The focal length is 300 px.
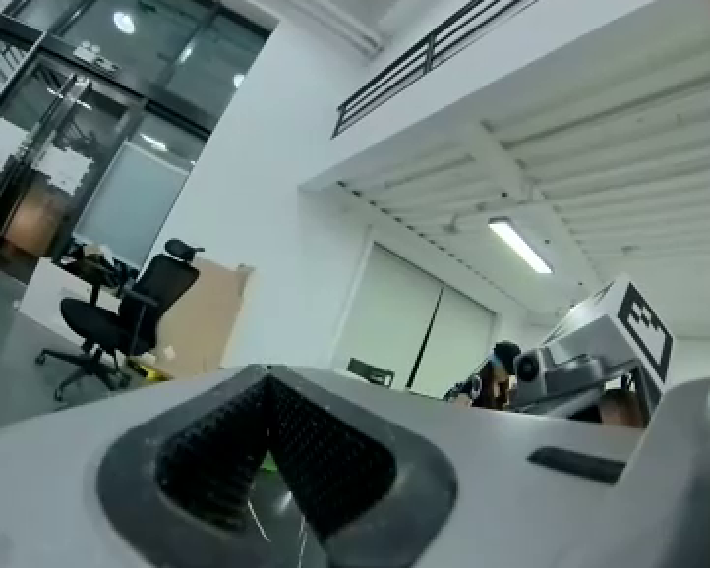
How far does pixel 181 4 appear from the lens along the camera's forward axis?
253.0 centimetres

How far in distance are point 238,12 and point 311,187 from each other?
2964 millimetres

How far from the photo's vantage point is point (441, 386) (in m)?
5.304

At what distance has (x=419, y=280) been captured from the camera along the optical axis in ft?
15.638

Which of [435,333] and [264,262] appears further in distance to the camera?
[435,333]

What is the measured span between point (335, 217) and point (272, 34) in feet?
8.778

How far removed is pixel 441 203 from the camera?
3373 mm

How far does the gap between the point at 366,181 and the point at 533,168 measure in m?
1.744

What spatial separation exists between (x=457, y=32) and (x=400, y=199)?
190.1 centimetres

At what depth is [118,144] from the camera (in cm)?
236.1

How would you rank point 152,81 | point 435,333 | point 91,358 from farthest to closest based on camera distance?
point 435,333 → point 152,81 → point 91,358

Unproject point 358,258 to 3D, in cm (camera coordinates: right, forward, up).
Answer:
(5.7, 394.3, 32.8)

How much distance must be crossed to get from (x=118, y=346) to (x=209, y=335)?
4.690 feet

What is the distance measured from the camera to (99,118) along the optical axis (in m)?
2.182

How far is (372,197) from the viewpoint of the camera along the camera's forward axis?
12.240 ft

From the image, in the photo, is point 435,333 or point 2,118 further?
point 435,333

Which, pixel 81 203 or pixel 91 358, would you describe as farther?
pixel 81 203

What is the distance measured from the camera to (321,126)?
347.9 cm

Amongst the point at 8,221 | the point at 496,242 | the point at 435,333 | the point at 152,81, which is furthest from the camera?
the point at 435,333

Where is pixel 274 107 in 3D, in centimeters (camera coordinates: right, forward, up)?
(-89.2, 309.7, 214.4)

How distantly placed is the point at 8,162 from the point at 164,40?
8.448 feet

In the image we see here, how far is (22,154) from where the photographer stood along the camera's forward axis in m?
1.706

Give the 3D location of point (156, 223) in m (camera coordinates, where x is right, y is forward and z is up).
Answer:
(-2.150, 2.715, 0.615)
